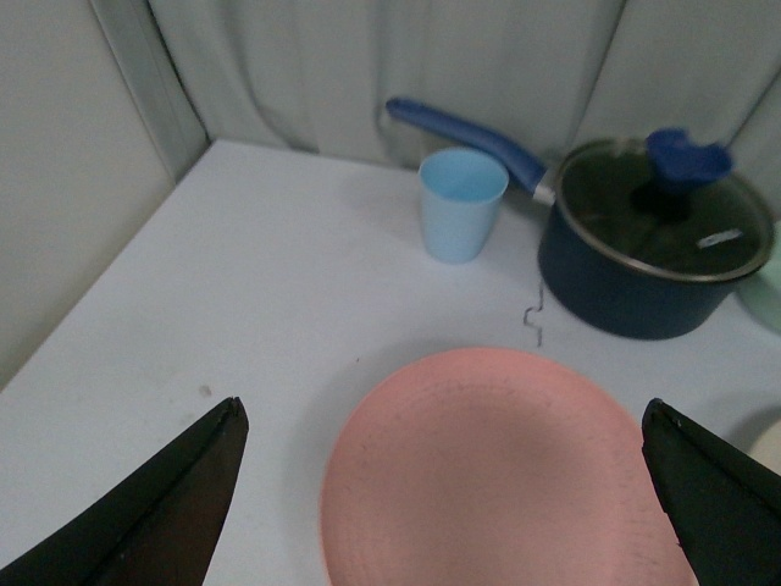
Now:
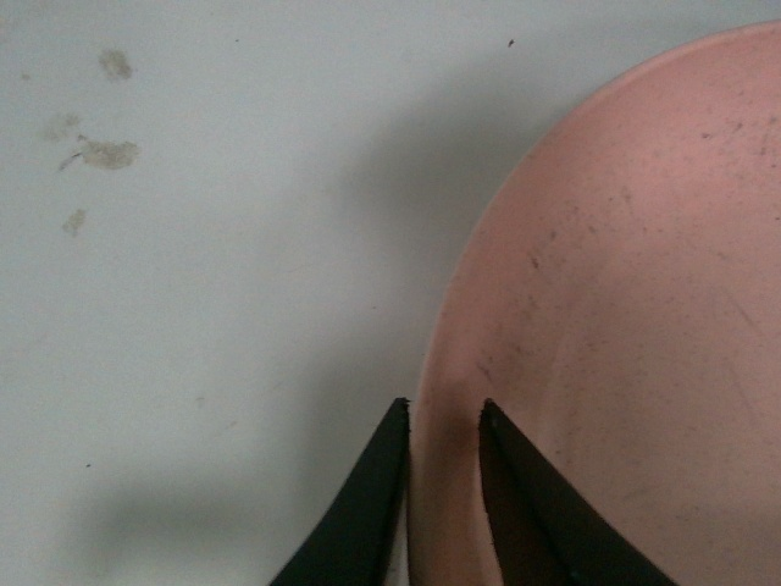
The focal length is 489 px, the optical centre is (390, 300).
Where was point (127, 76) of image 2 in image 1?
[206, 394]
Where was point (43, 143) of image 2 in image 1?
[175, 426]
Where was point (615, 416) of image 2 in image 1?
[391, 500]
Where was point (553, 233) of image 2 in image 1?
[364, 438]
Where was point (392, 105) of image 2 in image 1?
[310, 393]
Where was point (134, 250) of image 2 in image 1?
hidden
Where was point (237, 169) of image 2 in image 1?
[252, 427]
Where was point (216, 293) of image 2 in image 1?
[248, 477]
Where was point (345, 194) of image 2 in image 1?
[295, 432]
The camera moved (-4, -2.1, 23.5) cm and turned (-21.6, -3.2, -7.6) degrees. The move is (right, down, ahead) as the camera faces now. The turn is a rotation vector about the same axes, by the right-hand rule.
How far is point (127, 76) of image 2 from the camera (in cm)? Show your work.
Match in image 1: (206, 394)
Lens distortion: small
Corrected for the turn = (206, 394) rotated by (21.6, 3.2, 7.6) degrees = (237, 185)
Parallax in x = 237 - 127 = 110 px
Pixels from centre = 237 - 390 = -153 px
Depth = (focal length * move right - pixels from centre * move ahead) / parallax = (489 * (-4) - (-153) * 23.5) / 110 = (-1956 - (-3595.5)) / 110 = 1639.5 / 110 = 14.9 cm
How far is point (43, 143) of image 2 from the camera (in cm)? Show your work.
Match in image 1: (175, 426)
Lens distortion: small
Corrected for the turn = (175, 426) rotated by (21.6, 3.2, 7.6) degrees = (208, 212)
Parallax in x = 208 - 43 = 165 px
Pixels from centre = 208 - 390 = -182 px
Depth = (focal length * move right - pixels from centre * move ahead) / parallax = (489 * (-4) - (-182) * 23.5) / 165 = (-1956 - (-4277)) / 165 = 2321 / 165 = 14.1 cm
